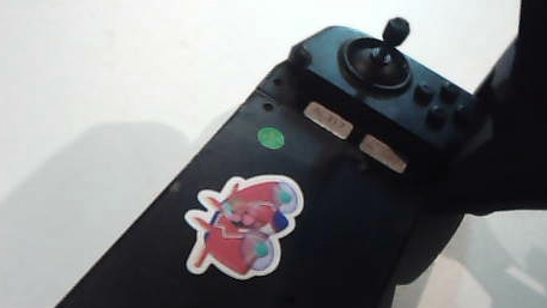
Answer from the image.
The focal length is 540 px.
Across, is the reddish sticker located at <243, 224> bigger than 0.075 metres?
no

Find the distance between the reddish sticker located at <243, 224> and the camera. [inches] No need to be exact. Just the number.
7

